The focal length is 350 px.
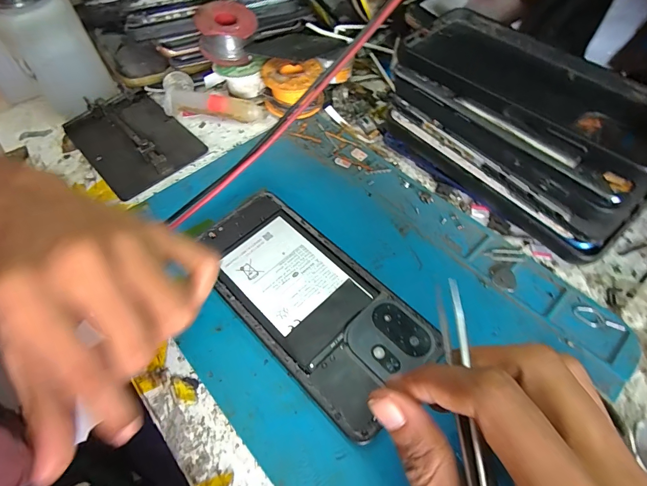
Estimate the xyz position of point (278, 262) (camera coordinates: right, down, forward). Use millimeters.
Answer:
(-29, 12, 225)

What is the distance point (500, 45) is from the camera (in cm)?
25.1

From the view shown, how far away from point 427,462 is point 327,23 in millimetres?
363

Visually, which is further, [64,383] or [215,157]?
[215,157]

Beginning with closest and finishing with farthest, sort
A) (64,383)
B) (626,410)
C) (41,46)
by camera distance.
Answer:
(64,383) < (626,410) < (41,46)

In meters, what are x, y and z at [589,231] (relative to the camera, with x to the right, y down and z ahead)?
(0.147, -0.006, 0.194)

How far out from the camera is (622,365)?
0.19m

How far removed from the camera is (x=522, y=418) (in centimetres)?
10.1

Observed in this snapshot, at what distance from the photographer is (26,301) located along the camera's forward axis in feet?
0.41

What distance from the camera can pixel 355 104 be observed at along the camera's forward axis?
321 mm

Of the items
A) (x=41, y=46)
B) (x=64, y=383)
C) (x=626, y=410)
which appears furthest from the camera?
(x=41, y=46)

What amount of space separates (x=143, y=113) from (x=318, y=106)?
0.530 ft

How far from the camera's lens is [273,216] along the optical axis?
24.5 centimetres

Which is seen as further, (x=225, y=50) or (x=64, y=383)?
(x=225, y=50)

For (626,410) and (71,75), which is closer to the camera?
(626,410)

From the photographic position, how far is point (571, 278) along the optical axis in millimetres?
224

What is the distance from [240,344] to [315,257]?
70 millimetres

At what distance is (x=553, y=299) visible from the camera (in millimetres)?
214

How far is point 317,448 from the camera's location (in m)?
0.17

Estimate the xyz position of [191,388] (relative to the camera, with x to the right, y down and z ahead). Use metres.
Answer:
(-0.072, 0.080, 0.193)

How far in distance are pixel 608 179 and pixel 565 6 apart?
16.2cm

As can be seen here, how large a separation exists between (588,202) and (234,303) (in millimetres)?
206

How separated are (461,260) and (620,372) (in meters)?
0.10
